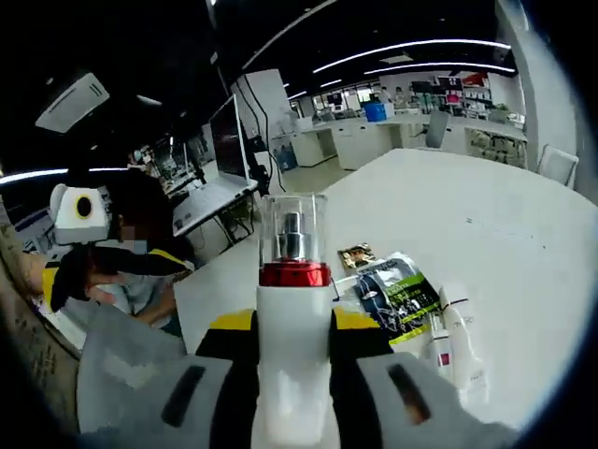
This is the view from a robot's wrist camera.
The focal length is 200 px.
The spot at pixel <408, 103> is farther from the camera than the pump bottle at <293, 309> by 3.6 m.
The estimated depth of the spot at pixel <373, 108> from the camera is 2.1 m.
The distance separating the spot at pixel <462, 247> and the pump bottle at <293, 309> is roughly 0.4 m.
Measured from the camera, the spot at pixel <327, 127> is 2.8 m away.
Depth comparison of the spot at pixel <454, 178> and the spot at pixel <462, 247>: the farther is the spot at pixel <454, 178>.
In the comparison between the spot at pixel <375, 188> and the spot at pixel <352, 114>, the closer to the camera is the spot at pixel <375, 188>.
